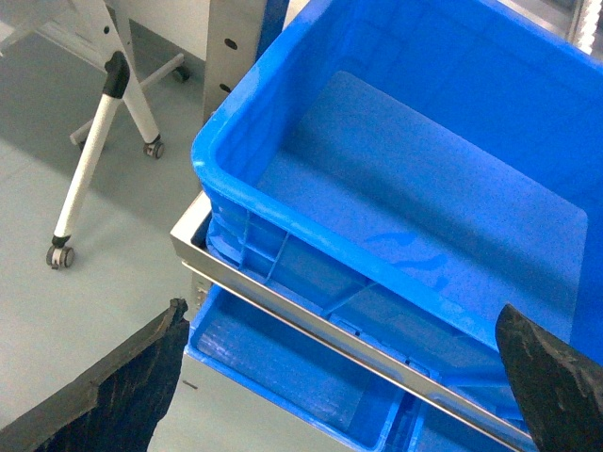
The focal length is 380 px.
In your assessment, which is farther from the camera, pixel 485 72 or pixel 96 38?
pixel 96 38

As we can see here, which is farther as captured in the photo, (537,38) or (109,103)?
(109,103)

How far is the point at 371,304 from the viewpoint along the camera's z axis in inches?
11.09

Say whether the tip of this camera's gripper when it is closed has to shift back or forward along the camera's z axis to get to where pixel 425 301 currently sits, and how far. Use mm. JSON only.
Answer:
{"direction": "forward", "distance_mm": 124}

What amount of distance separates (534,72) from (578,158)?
0.130 metres

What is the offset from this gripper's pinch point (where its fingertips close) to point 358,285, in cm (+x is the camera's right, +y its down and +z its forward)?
(2.6, 1.1, 15.5)

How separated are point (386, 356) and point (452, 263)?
0.147 metres

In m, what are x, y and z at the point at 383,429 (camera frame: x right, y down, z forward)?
(0.140, 0.356, 0.688)

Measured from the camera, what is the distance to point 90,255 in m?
1.062

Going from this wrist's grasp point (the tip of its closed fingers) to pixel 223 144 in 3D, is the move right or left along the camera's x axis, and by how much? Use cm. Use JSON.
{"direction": "left", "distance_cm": 6.3}

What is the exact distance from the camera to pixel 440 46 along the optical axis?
0.410 metres

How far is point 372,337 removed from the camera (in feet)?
1.196

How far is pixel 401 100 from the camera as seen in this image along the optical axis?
0.491 meters

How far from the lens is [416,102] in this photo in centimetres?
48.2

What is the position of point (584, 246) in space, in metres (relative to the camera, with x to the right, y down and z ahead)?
(0.355, 0.013, 0.478)

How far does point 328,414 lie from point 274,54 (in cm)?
77.0

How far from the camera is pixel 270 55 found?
269 millimetres

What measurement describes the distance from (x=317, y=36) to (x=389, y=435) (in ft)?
2.388

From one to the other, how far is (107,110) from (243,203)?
2.735ft

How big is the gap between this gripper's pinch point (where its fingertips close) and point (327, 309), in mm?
241

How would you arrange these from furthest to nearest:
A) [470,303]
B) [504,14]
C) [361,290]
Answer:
[470,303]
[504,14]
[361,290]

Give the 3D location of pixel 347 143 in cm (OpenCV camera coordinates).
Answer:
(4.8, -11.2, 45.6)

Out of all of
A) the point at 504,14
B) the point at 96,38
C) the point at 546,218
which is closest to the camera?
the point at 504,14

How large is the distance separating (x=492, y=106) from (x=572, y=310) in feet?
0.850

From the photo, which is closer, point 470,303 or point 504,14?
point 504,14

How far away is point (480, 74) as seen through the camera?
417 mm

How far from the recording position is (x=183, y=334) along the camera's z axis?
0.097 m
